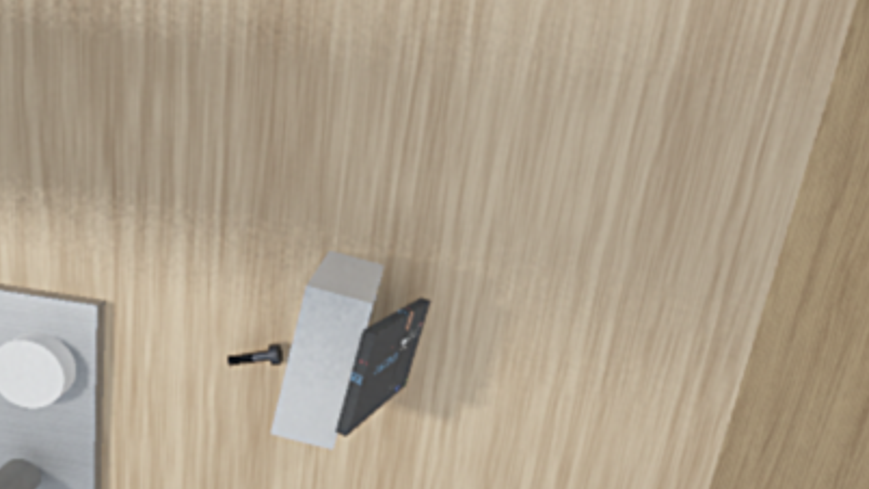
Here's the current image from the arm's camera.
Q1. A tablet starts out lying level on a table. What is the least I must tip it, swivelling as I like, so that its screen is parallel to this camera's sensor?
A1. 13°.

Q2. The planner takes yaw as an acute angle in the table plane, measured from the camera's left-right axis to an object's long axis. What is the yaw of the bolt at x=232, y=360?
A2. 9°.

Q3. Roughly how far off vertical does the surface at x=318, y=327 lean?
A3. 90°.

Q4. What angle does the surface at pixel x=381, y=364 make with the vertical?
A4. 19°.

